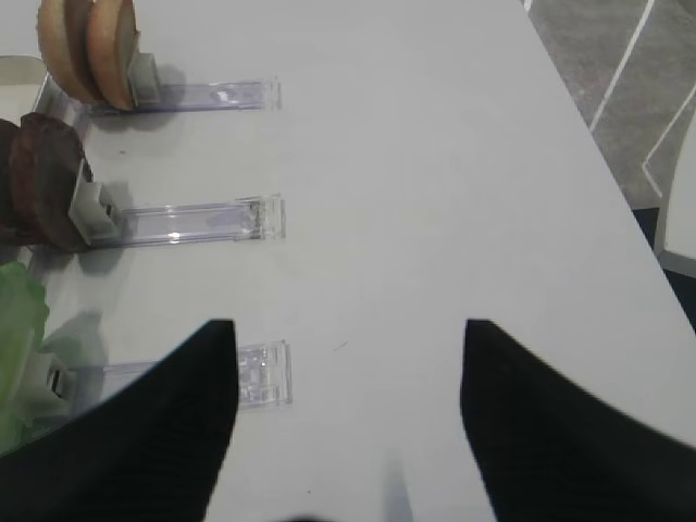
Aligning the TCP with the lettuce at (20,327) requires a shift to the left.
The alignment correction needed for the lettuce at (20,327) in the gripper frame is 17.1 centimetres left and 7.5 centimetres down.
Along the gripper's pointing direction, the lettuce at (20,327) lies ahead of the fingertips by 14.0 centimetres.
